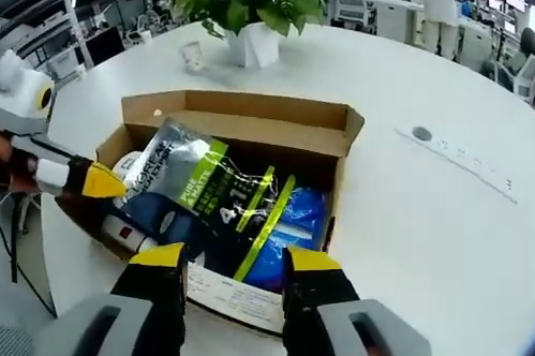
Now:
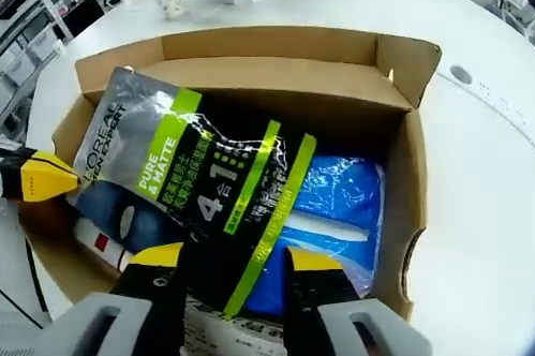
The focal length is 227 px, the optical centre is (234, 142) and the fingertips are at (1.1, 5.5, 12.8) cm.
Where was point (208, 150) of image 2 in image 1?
[230, 180]
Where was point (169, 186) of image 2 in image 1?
[202, 200]
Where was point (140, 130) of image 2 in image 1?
[184, 162]
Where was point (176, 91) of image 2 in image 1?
[210, 140]
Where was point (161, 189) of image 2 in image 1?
[196, 201]
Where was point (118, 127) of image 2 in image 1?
[167, 158]
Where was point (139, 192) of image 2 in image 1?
[180, 202]
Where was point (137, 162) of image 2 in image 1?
[181, 183]
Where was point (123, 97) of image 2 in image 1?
[172, 138]
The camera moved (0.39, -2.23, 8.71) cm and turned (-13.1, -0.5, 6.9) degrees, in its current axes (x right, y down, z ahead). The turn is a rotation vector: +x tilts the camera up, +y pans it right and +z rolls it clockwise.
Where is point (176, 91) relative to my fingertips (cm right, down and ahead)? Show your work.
Match in image 1: (210, 140)
Lens distortion: too large to triangulate
Estimated depth ≈ 14.3 cm
Right of the camera ≈ -3.8 cm
Down from the camera ≈ -3.3 cm
Offset = (right, down, depth) - fingertips = (-3.8, -3.3, 14.3) - (1.1, 5.5, 12.8) = (-4.9, -8.8, 1.5) cm
Between the fingers? no
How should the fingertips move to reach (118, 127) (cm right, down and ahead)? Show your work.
Match in image 1: (167, 158)
Lens distortion: too large to triangulate
Estimated depth ≈ 14.6 cm
Right of the camera ≈ -8.2 cm
Down from the camera ≈ -1.1 cm
Offset = (right, down, depth) - fingertips = (-8.2, -1.1, 14.6) - (1.1, 5.5, 12.8) = (-9.3, -6.6, 1.8) cm
Between the fingers? no
